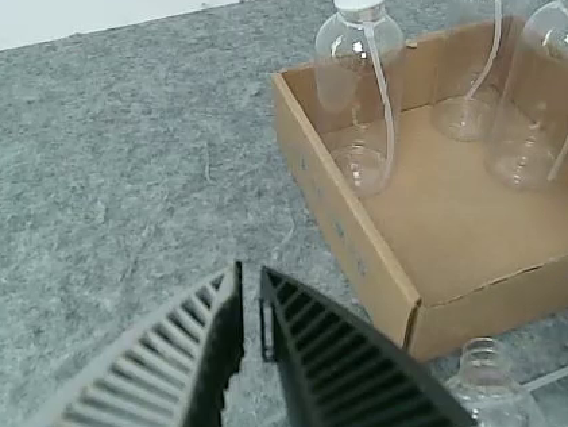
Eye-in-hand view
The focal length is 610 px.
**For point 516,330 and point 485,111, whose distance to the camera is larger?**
point 485,111

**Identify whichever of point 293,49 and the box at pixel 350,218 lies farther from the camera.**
point 293,49

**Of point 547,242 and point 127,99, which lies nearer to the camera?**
point 547,242

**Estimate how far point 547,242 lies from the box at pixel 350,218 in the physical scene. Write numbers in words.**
one hundred thirty millimetres

